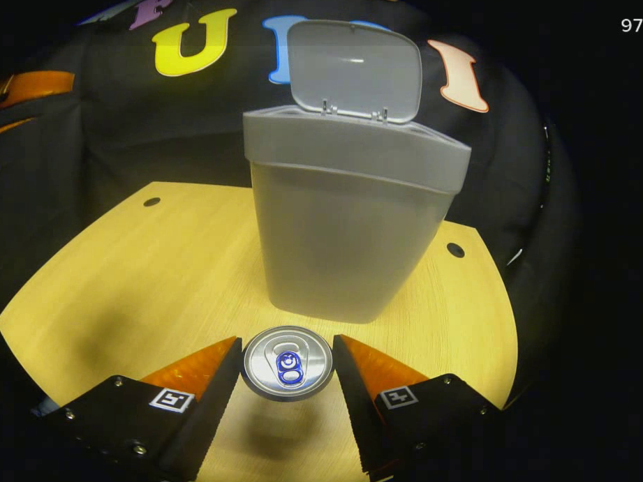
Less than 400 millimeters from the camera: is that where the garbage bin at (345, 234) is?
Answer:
Yes
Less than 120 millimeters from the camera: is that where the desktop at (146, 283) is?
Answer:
No
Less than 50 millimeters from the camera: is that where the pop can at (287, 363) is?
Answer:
No
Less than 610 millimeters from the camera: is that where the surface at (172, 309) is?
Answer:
Yes
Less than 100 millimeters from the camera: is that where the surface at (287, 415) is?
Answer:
No
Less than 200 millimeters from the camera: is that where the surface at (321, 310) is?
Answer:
No
